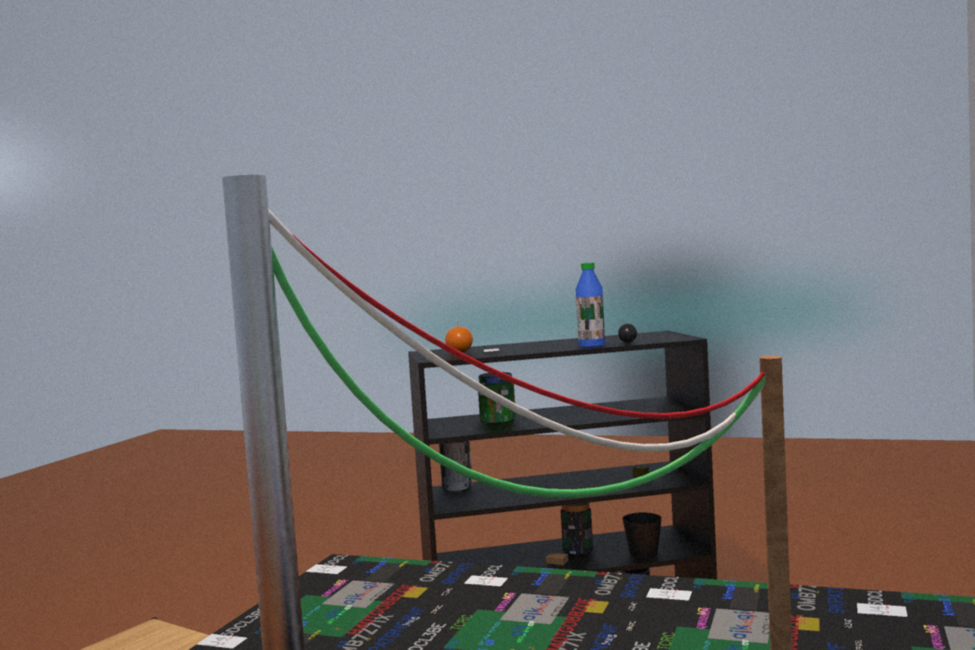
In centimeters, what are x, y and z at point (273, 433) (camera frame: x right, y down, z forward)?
(-9.7, 4.9, 41.9)

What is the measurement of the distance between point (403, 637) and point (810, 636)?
373 millimetres

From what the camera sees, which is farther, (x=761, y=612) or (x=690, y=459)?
(x=761, y=612)

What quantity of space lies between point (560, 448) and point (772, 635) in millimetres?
4184

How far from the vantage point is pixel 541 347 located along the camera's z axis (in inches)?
81.21

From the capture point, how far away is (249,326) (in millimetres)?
413

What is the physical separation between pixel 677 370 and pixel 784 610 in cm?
166.0

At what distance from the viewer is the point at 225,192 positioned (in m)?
0.411

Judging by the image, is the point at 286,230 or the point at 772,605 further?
the point at 772,605

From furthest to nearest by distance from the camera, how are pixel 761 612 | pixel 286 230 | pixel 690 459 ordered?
pixel 761 612, pixel 690 459, pixel 286 230

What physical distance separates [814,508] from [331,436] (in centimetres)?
288.4

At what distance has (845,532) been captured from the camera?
3163 millimetres

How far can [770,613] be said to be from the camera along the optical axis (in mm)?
550

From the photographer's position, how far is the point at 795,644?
0.813 m

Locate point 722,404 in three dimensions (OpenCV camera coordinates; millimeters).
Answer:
(134, 45, 525)

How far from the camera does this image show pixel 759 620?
86.7 centimetres

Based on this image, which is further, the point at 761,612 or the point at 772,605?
the point at 761,612

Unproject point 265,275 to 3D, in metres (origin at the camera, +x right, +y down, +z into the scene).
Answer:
(-0.100, -0.022, 0.415)

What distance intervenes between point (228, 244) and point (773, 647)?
1.281 feet

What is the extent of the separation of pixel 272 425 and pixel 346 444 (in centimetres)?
480.0

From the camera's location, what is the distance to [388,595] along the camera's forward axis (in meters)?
0.988

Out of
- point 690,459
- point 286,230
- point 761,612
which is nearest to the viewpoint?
point 286,230

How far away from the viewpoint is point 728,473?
4031 mm
